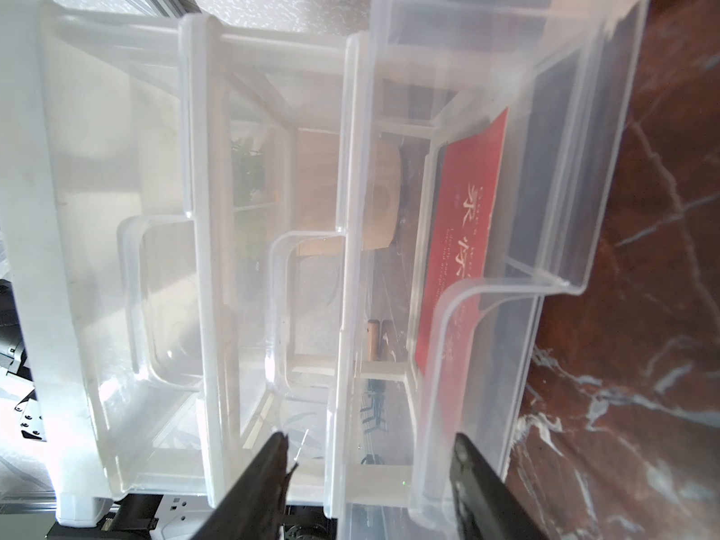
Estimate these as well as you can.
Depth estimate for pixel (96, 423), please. 13.6 cm
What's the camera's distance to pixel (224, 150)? 11.2 cm
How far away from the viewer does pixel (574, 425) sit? 11.1 cm
